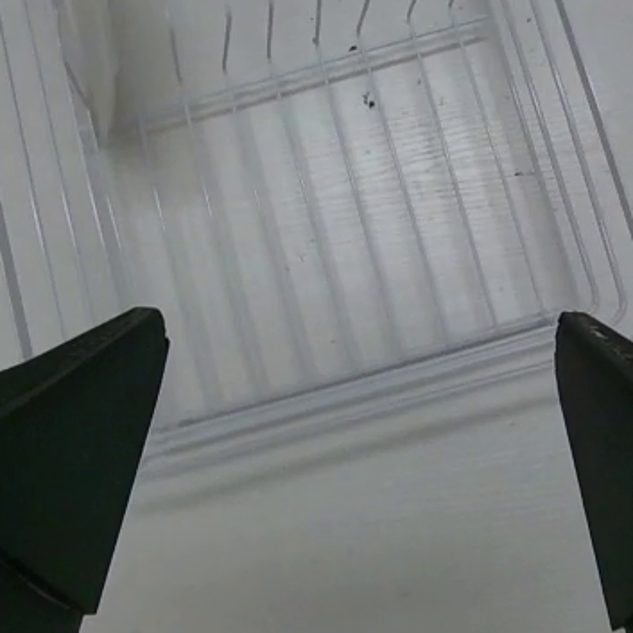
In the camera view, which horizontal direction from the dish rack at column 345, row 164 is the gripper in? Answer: right
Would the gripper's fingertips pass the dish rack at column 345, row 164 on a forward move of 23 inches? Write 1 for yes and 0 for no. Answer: 1
